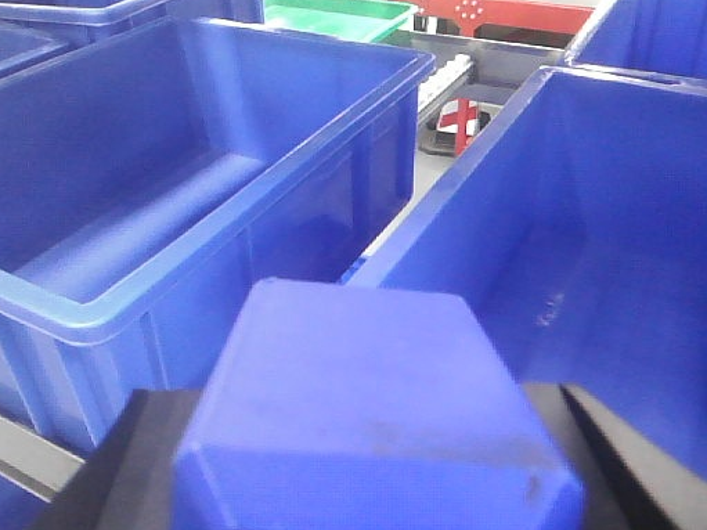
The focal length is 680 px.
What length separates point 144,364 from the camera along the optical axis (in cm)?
43.2

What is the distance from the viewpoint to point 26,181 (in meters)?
0.69

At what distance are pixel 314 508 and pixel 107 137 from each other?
77.0cm

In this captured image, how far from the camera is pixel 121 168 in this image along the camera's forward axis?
78.6 cm

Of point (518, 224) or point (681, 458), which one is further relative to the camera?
point (518, 224)

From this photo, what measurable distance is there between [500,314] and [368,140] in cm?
19.6

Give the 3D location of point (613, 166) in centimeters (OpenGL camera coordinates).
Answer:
(24.5, 9.3, -64.6)

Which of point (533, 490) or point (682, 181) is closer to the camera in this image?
point (533, 490)

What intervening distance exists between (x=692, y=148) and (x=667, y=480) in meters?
0.59

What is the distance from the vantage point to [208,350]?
19.27 inches

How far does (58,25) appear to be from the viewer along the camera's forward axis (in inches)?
31.05

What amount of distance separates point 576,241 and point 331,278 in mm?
251

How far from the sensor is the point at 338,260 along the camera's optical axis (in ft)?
2.15

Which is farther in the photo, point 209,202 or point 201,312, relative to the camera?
point 209,202

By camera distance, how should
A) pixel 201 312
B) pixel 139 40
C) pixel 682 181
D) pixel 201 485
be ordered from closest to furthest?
pixel 201 485, pixel 201 312, pixel 682 181, pixel 139 40

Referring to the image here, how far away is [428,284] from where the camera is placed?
0.46 meters

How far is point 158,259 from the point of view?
41.9 centimetres

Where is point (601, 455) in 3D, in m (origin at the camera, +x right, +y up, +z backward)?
(0.034, -0.027, -0.097)

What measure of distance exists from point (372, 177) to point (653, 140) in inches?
10.05

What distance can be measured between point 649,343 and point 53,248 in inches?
23.13

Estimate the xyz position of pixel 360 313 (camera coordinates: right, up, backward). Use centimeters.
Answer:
(0.1, -0.7, -10.1)

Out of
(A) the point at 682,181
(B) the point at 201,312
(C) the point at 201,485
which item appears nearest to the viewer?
(C) the point at 201,485

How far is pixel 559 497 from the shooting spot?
66 mm
